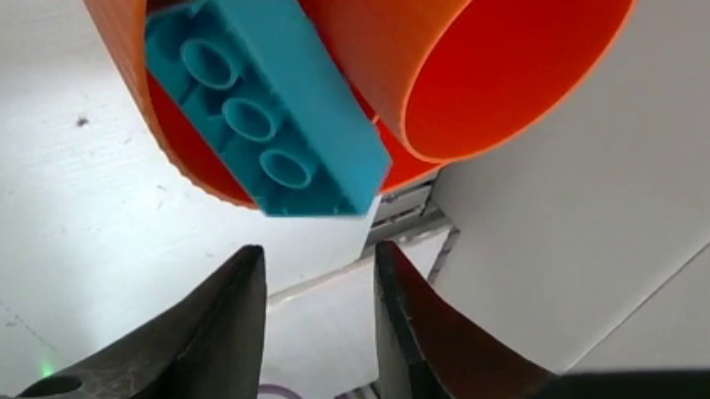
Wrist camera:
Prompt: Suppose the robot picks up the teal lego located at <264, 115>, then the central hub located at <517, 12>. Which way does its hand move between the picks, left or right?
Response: right

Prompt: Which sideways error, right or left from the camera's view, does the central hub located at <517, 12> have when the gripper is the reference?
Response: right

